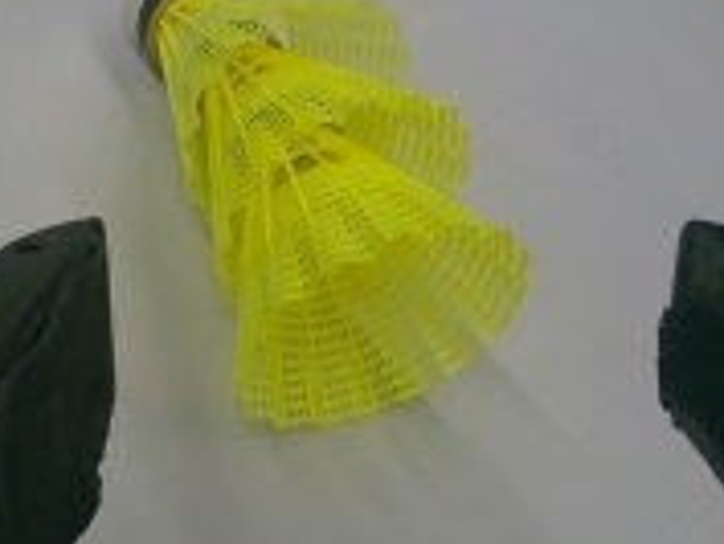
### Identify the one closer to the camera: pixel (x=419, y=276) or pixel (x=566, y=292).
pixel (x=419, y=276)

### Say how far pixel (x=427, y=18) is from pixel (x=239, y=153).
141 millimeters

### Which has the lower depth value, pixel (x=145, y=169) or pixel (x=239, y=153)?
pixel (x=239, y=153)

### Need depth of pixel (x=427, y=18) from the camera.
302 millimeters

